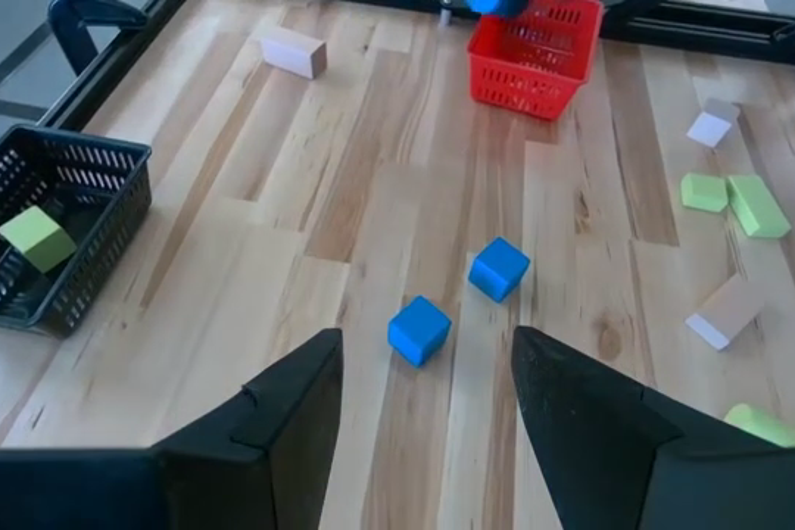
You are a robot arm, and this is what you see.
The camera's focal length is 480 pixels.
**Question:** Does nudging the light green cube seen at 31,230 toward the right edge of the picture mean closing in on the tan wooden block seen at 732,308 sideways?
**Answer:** yes

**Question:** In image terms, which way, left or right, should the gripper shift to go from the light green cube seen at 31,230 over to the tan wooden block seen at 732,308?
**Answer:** right

